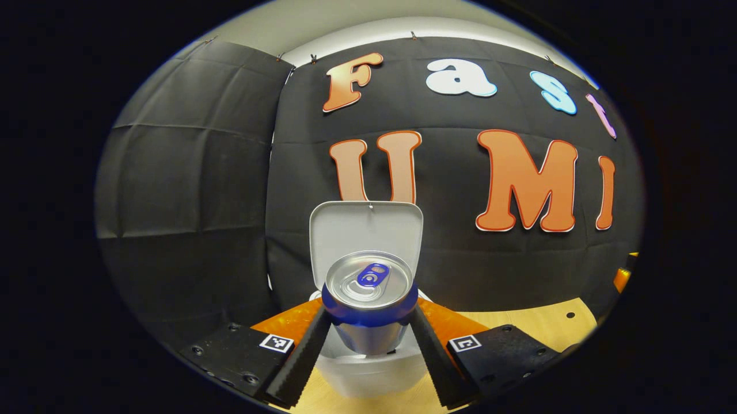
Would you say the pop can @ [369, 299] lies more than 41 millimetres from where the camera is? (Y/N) Y
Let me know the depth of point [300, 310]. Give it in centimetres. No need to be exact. Looks like 11 centimetres.
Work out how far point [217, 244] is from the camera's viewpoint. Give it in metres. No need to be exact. Estimated at 0.50 metres.
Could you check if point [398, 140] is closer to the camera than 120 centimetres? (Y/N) Y
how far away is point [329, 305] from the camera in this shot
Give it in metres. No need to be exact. Point [329, 305] sits about 0.10 metres away.
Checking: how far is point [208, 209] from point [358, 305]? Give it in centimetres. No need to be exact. About 67 centimetres.
